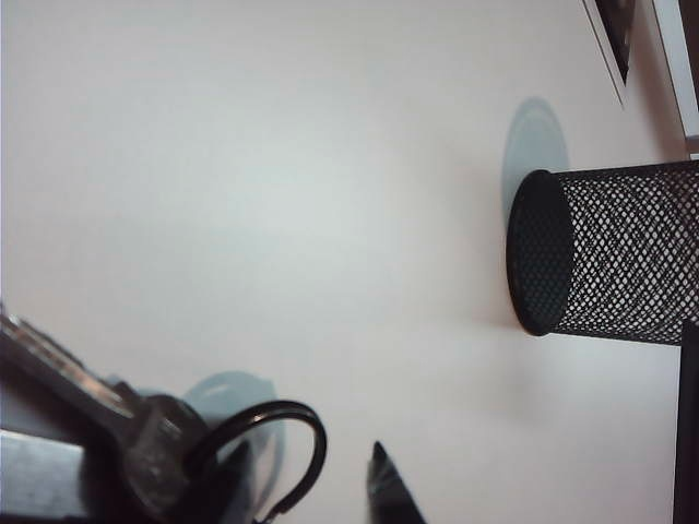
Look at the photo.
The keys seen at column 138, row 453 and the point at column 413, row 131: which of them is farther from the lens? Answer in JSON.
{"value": "point at column 413, row 131"}
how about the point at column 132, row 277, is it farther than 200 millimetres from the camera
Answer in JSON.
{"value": false}
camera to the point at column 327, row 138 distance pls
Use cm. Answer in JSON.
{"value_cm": 13.3}
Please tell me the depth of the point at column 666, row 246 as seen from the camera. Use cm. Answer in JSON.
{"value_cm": 21.2}
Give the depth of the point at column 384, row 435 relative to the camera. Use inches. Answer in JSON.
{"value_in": 6.1}
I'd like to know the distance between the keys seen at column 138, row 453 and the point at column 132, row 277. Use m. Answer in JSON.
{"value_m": 0.033}
